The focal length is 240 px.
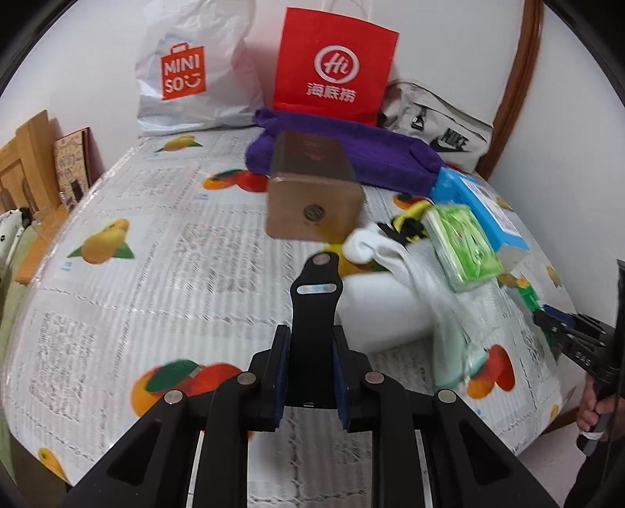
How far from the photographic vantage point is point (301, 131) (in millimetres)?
396

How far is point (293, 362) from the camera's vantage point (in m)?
0.100

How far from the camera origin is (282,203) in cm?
19.3

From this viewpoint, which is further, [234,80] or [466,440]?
[234,80]

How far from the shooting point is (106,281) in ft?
0.496

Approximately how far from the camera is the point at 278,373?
7.8 centimetres

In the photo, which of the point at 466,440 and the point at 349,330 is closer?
the point at 466,440

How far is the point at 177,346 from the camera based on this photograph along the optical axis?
0.451ft

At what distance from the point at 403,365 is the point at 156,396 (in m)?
0.172

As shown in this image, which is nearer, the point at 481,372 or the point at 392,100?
the point at 481,372

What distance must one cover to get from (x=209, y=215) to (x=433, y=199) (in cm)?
31.6

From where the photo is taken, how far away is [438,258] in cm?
18.2

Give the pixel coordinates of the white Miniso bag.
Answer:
(191,74)

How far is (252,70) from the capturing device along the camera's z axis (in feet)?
1.048

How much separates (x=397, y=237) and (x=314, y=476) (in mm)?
192

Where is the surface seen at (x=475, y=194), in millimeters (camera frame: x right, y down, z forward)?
(230, -106, 258)

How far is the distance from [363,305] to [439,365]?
0.075 metres

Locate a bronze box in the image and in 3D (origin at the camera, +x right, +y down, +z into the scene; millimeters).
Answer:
(312, 187), at (3, -67, 184)

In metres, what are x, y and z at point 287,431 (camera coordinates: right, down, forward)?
(-0.013, 0.095, 0.119)
